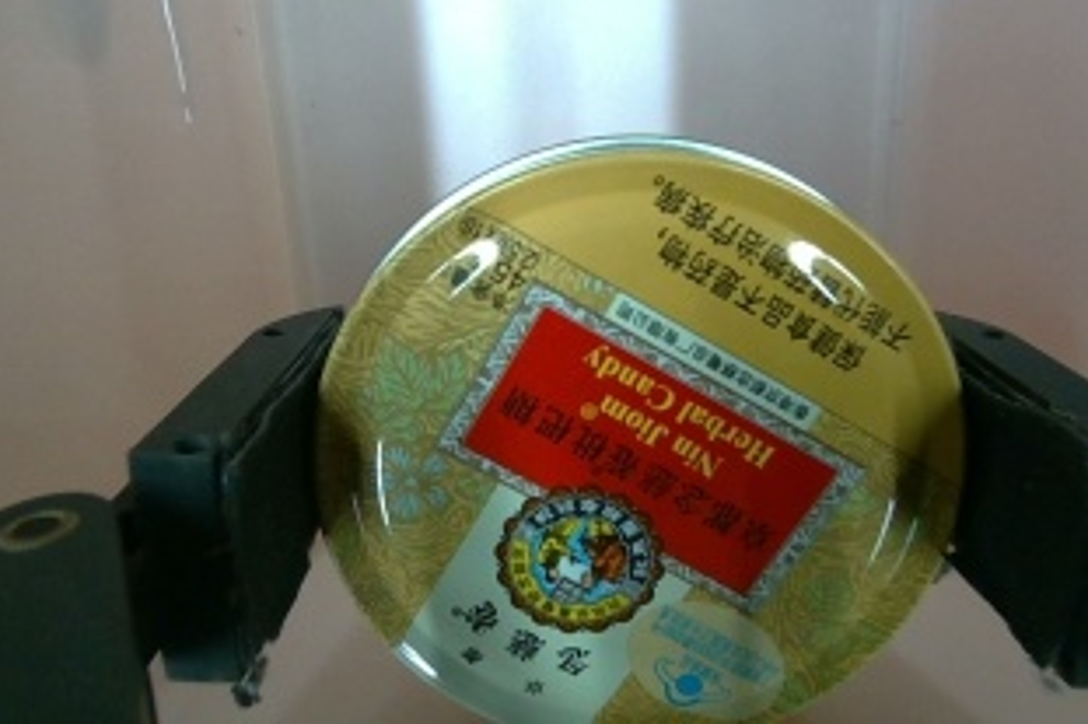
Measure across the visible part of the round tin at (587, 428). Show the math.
Actual size: about 6.0 cm
Endpoints: (323, 428), (960, 428)
Apparent size = 960 - 323 = 637 px
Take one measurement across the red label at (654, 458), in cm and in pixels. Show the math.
Actual size: about 3.0 cm
Endpoints: (504, 375), (788, 533)
Apparent size = sqrt((788 - 504)^2 + (533 - 375)^2) = 325 px
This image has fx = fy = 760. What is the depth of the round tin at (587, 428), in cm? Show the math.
Depth = focal length * actual size / apparent size = 760 * 6.0 / 637 = 7.2 cm
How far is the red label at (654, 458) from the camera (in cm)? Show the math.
Depth = focal length * actual size / apparent size = 760 * 3.0 / 325 = 7.0 cm
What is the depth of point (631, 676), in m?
0.075
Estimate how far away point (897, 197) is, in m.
0.179
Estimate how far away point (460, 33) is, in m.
0.169
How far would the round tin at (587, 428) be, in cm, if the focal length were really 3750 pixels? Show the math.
Depth = focal length * actual size / apparent size = 3750 * 6.0 / 637 = 35.3 cm
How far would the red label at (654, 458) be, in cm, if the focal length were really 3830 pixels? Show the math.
Depth = focal length * actual size / apparent size = 3830 * 3.0 / 325 = 35.4 cm
